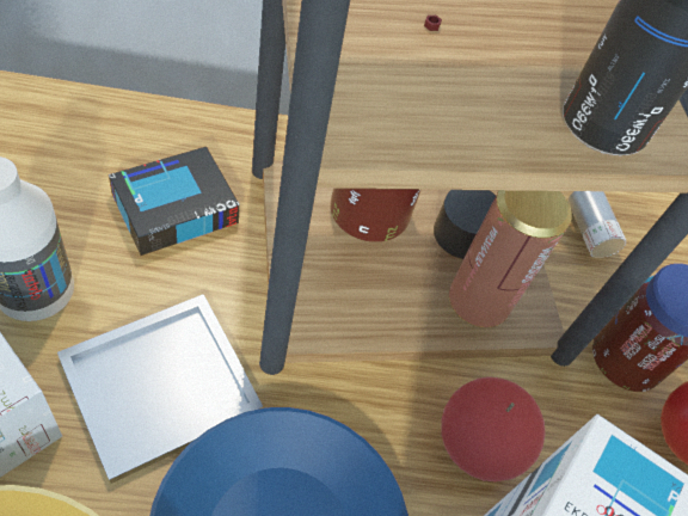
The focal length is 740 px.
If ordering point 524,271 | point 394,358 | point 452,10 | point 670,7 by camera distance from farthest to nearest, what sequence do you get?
point 394,358, point 524,271, point 452,10, point 670,7

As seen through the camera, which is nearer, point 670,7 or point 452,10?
point 670,7

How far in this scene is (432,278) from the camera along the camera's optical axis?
2.037 ft

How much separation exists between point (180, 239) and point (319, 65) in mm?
336

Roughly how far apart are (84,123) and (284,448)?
1.187 feet

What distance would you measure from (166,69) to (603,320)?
2.172 feet

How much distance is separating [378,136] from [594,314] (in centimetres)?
24.4

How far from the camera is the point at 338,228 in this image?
2.086 ft

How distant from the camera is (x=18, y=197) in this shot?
0.479 meters

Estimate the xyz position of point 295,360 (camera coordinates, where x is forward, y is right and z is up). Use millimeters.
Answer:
(572, -38, -79)

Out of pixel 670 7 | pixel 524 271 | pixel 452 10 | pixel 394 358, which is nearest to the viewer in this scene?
pixel 670 7

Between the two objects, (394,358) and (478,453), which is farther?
(394,358)

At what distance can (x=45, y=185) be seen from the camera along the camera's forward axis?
2.083 feet

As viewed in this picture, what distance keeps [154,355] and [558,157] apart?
0.328m

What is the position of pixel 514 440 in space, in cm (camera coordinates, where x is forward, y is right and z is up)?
(49.7, 11.5, -12.3)

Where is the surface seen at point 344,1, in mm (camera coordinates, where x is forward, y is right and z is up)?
(291, 0, 101)

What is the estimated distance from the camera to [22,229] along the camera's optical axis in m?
0.485

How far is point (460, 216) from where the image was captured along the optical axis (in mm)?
615

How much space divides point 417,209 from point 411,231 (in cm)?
2.6

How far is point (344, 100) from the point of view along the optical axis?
1.366ft

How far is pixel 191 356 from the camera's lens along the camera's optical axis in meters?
0.562

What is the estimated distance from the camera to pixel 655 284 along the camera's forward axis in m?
0.535

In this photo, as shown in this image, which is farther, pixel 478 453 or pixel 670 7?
pixel 478 453
